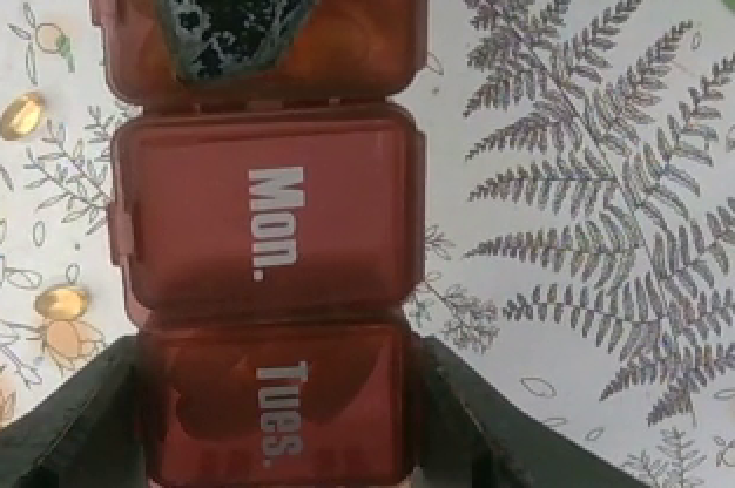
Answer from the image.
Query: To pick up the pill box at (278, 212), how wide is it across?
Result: 27 mm
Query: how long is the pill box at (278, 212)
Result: 40 mm
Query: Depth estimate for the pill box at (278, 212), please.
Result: 117 mm
